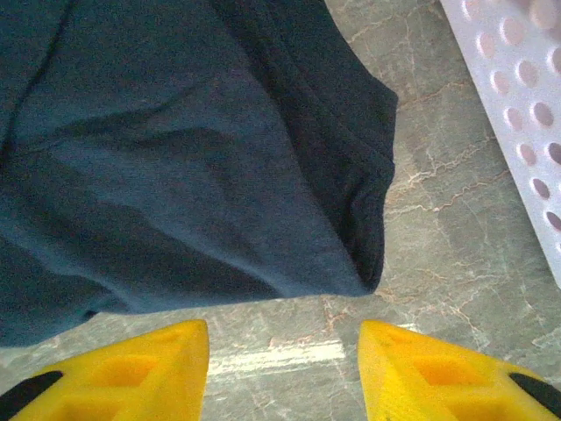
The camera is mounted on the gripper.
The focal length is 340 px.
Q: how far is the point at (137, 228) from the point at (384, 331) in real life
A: 11.5 cm
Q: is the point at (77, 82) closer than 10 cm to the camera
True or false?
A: false
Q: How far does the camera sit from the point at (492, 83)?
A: 13.2 cm
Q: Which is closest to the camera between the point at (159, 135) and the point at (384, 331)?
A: the point at (384, 331)
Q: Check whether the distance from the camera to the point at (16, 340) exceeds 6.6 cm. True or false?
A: true
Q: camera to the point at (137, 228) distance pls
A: 15.1 cm
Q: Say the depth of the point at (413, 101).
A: 15.0 cm
